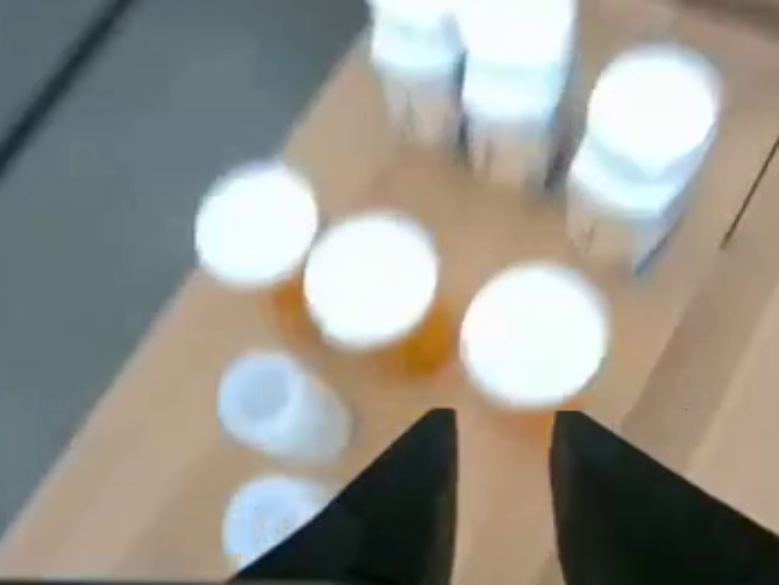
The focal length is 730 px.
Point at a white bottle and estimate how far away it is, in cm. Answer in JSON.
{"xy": [521, 1], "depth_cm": 26.2}
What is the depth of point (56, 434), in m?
1.272
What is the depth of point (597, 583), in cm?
8.2
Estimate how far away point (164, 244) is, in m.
1.400
